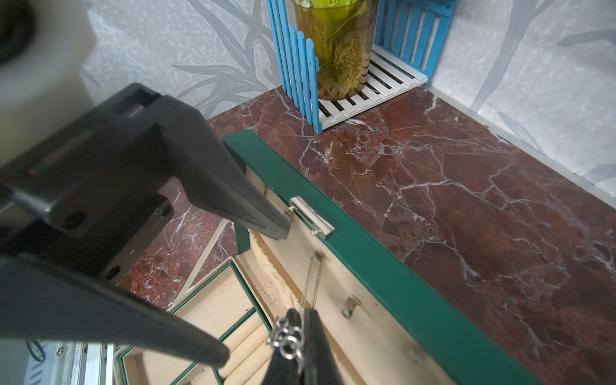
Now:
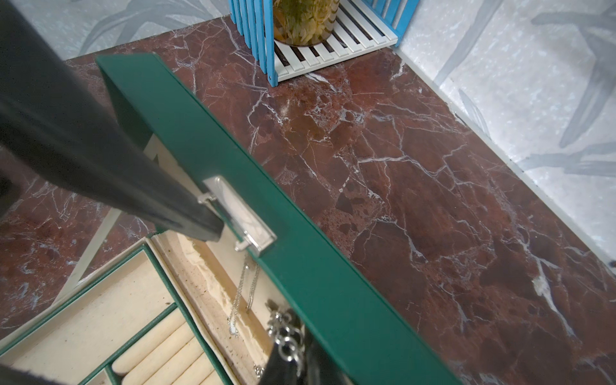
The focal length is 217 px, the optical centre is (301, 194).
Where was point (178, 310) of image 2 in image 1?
[256, 313]
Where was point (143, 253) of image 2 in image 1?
[229, 269]
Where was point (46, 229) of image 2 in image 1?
[160, 255]
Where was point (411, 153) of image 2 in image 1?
[453, 177]
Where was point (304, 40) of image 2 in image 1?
[342, 94]
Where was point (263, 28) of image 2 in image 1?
[309, 90]
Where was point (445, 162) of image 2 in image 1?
[492, 182]
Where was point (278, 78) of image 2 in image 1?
[322, 127]
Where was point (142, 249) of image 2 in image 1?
[229, 266]
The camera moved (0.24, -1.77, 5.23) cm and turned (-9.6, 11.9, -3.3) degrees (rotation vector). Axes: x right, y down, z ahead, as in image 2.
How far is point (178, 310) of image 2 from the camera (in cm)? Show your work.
Same point in image 1: (256, 313)
Lens distortion: small, but non-square pixels can throw off triangulation
Estimated depth ≈ 20.1 cm
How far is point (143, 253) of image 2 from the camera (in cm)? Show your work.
Same point in image 1: (229, 269)
Lens distortion: small
Without the rotation = (229, 269) rotated by (9.6, -11.9, 3.3) degrees = (175, 230)
Shift in x = 175 − 143 = 32 px
Pixels from centre = 175 − 301 = -126 px
Depth = (focal length × move right − pixels from centre × move ahead) ÷ shift = (217 × 0.24 − (-126) × 5.23) ÷ 32 = (52.08 − (-658.98)) ÷ 32 = 711.06 ÷ 32 = 22.2 cm
